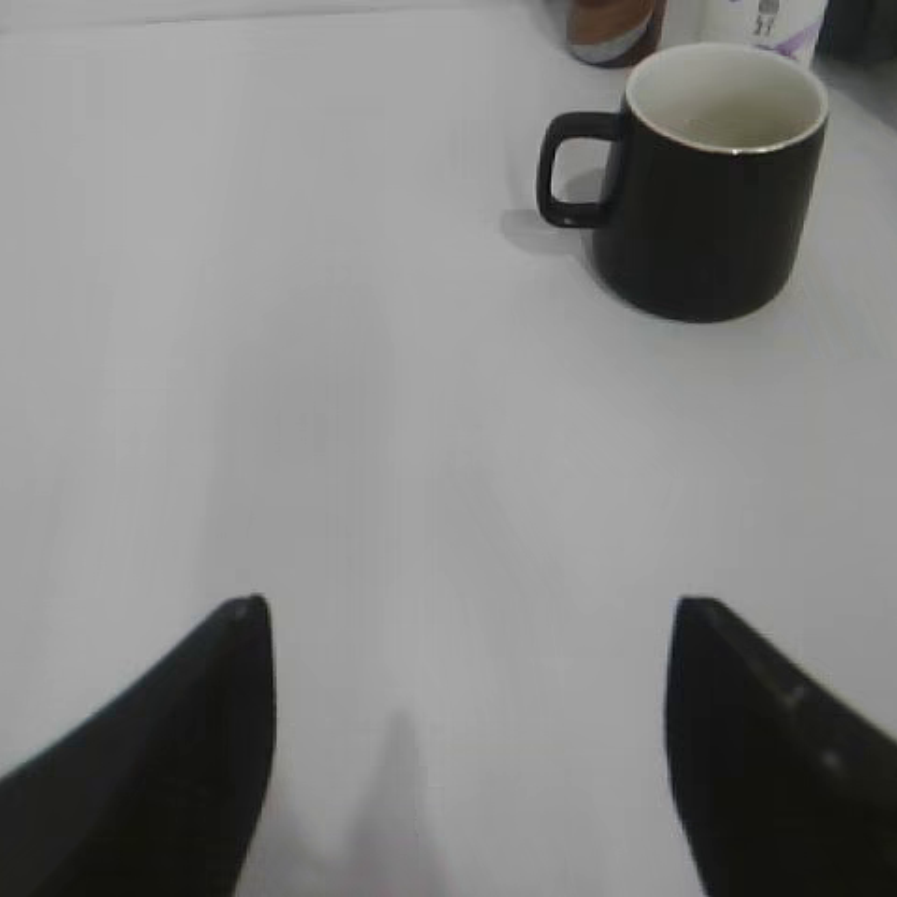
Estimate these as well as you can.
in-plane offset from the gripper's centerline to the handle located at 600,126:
Right 61mm and up 48mm.
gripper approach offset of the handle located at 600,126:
301mm.
